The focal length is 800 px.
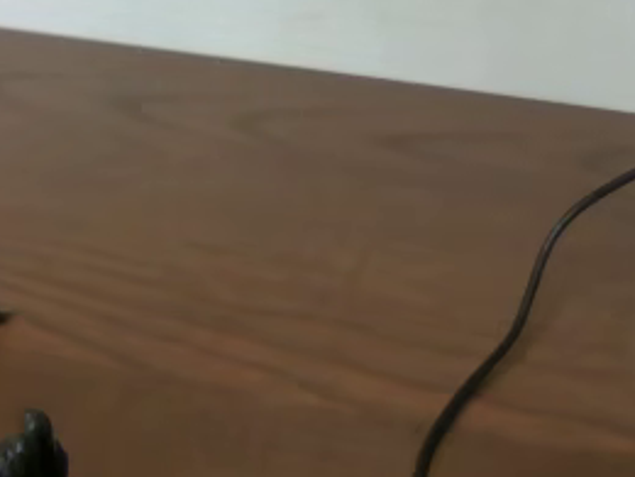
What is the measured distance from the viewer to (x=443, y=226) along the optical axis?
0.450m

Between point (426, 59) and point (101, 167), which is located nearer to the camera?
point (101, 167)

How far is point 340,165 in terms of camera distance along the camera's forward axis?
51.0cm

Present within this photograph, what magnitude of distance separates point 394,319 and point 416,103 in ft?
0.825

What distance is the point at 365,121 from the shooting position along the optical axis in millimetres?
565

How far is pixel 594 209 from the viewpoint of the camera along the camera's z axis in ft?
1.513

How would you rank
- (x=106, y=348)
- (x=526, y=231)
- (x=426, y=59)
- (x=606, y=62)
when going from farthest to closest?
(x=426, y=59)
(x=606, y=62)
(x=526, y=231)
(x=106, y=348)

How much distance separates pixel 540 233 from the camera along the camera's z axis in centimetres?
44.0

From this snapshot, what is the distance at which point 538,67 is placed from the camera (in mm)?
583

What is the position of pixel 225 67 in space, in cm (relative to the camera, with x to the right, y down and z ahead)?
(-7.0, -13.7, 64.6)

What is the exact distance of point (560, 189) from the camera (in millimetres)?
482

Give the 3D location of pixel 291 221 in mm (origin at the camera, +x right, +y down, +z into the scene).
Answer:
(-13, -10, 459)

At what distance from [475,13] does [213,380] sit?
358 mm

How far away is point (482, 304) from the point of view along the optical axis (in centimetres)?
38.9

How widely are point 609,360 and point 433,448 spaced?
99mm

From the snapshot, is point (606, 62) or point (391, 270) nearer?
point (391, 270)

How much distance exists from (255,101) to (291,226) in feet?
0.560

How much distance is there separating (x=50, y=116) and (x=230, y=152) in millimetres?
137

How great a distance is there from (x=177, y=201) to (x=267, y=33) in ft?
0.727

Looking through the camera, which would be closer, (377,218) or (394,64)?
(377,218)

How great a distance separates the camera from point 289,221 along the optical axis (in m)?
0.459

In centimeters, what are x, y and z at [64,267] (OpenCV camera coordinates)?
(-12.5, 1.4, 42.6)

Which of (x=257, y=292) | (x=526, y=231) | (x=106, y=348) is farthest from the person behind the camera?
(x=526, y=231)
